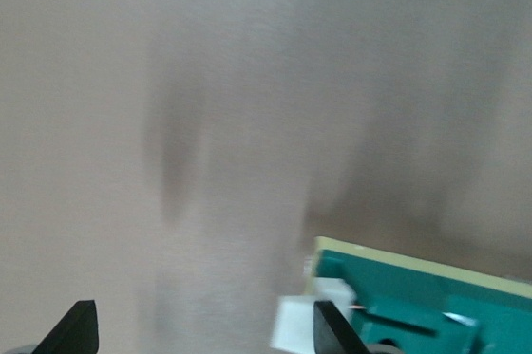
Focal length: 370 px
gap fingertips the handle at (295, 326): 40 mm.
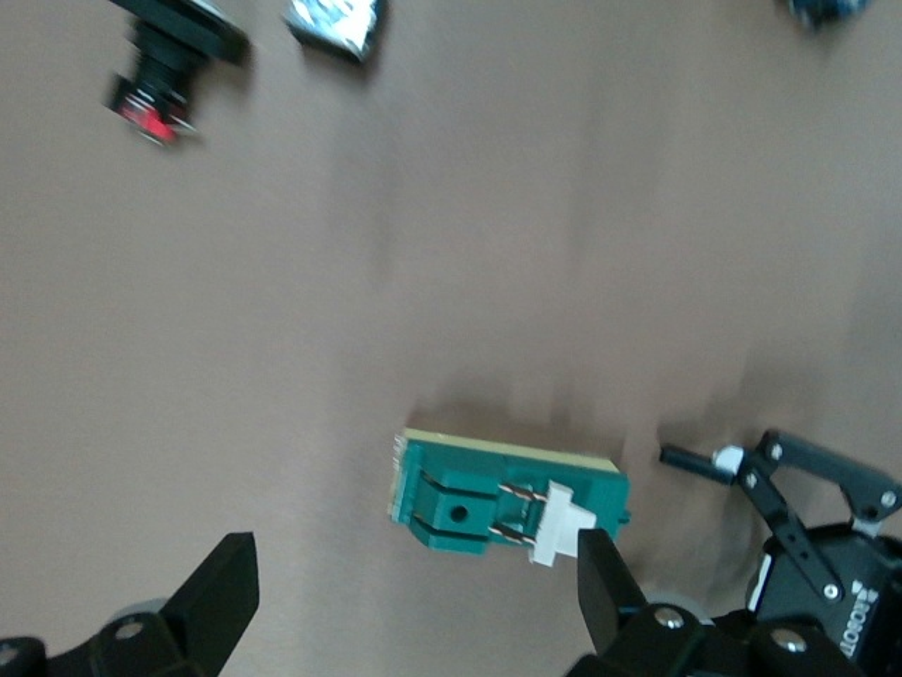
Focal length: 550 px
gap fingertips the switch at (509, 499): 114 mm.
